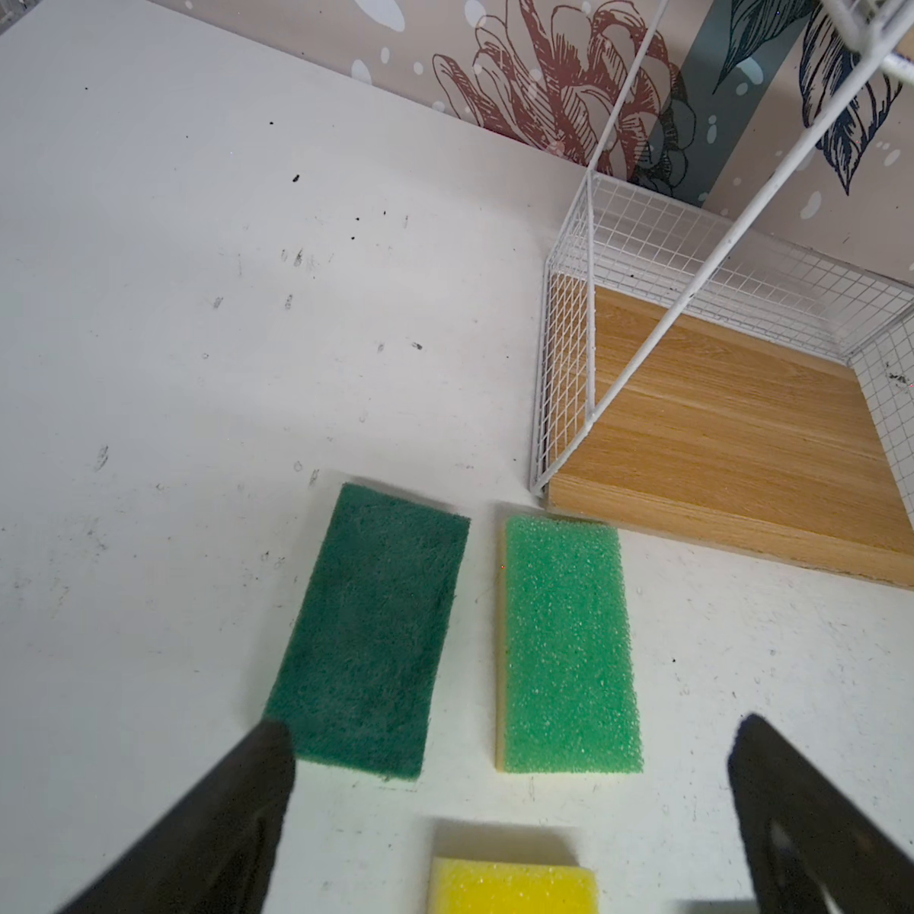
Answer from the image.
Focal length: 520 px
Q: Determine how far the end effector tips are from the dark green sponge near [356, 674]. Roughly is fine.
A: approximately 15 cm
Q: Left or right of the claw is the shelved green sponge near [569, 702]?
A: right
Q: Would the shelved green sponge near [569, 702] remain out ahead of the end effector after it moves 4 cm forward?
A: yes
